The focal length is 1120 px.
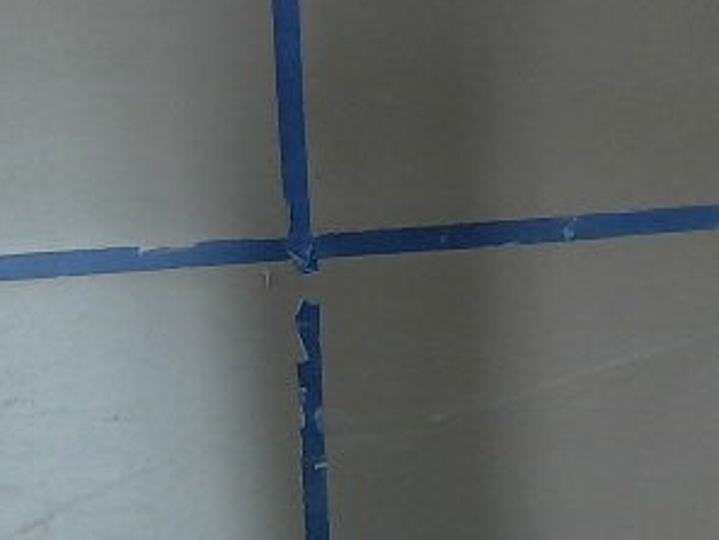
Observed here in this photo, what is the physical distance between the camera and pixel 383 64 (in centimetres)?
43.1

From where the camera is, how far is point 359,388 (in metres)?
0.456

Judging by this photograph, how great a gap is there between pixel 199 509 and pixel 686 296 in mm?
214

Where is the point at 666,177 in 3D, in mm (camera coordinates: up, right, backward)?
(35, 118, -456)

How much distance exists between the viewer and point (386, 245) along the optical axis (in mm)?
445

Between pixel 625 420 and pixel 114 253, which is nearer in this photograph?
pixel 114 253

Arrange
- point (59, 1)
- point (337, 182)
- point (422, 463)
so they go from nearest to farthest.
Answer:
point (59, 1) < point (337, 182) < point (422, 463)

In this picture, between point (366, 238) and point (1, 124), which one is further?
point (366, 238)

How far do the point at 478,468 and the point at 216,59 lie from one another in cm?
19.7

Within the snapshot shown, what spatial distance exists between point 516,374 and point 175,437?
140 mm

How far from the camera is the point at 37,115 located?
16.33 inches

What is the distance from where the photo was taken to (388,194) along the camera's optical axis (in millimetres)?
441

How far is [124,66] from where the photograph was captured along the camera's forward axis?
41.6cm

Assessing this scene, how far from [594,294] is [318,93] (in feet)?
0.448

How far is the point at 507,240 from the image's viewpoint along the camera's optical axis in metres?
0.452

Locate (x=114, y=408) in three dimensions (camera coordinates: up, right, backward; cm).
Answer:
(-5.6, -9.8, -44.3)

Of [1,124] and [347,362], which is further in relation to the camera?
[347,362]

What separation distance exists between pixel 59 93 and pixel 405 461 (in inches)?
7.96

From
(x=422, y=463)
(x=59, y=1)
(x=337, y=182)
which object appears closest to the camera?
(x=59, y=1)

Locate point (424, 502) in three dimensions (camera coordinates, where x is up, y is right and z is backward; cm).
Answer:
(-9.6, 2.7, -47.0)

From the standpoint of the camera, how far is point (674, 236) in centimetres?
46.1

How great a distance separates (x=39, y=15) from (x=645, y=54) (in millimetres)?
228

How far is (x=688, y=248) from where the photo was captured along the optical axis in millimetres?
463
